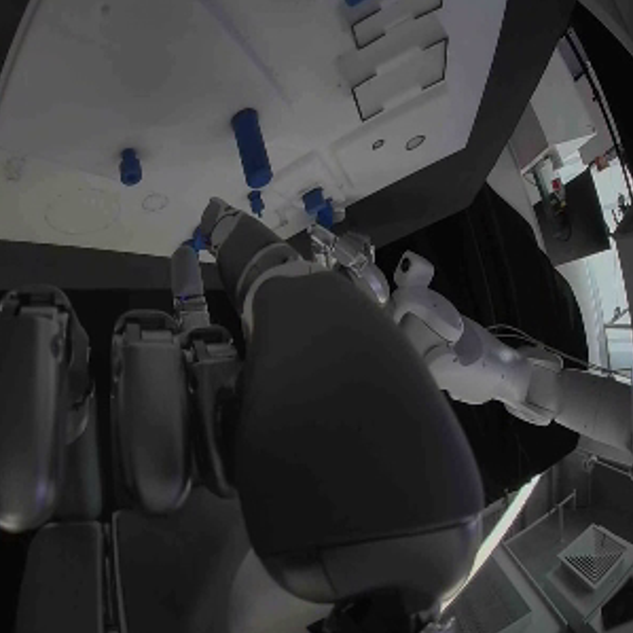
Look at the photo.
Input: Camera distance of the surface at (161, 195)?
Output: 20.4 cm.
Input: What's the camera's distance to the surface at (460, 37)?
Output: 15.3 cm.
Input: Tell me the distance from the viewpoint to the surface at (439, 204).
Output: 60.0 cm.
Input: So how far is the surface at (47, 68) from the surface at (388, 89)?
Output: 19.5 cm.
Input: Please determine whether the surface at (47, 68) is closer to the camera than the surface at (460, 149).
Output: Yes.
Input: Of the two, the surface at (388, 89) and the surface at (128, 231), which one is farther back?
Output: The surface at (128, 231).
